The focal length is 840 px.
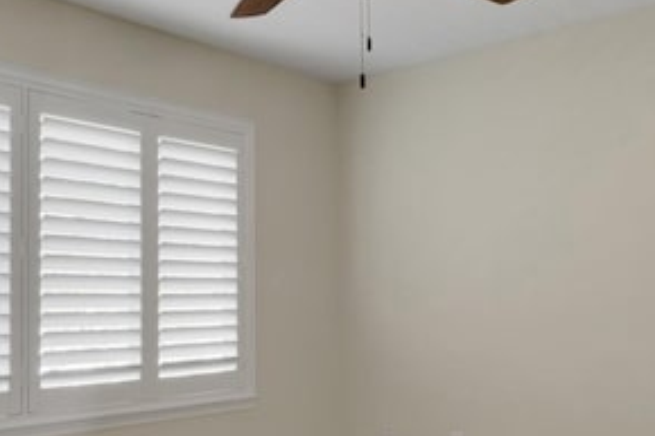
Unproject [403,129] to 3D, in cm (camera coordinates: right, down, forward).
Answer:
(41, -47, 464)

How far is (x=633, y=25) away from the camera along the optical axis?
12.6 ft

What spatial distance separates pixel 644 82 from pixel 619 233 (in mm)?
669

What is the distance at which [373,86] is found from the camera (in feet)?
15.7

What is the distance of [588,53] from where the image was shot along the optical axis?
397 cm

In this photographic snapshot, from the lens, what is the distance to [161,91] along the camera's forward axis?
393 cm

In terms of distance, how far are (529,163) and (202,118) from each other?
1.60 meters

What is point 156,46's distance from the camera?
394cm

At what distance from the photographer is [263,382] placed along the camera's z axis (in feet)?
14.2

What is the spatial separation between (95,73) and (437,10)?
1506mm

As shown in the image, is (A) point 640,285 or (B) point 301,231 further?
(B) point 301,231

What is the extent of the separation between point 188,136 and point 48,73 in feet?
2.51

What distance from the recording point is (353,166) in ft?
15.9

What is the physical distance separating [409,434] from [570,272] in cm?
125

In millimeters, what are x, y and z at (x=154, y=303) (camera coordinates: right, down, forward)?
(-791, 394, 3782)

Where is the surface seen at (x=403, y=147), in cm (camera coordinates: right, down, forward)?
(41, -37, 464)

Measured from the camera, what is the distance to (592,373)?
3846 millimetres

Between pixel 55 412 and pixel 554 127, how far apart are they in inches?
102

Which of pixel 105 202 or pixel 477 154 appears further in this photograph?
pixel 477 154

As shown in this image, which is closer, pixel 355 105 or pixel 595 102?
pixel 595 102

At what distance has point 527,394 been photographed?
4.04 m
